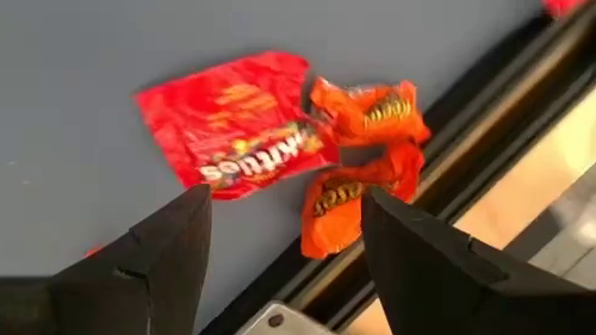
Suppose a calibration error shifted a marker from the red candy wrapper at <240, 138> to the crinkly orange candy wrapper at <337, 188>. In which direction is the shift, left or right?
right
In a horizontally flipped copy of this photo, which side would the red candy wrapper at <240, 138> be on compared with the crinkly orange candy wrapper at <337, 188>, right or left?
right
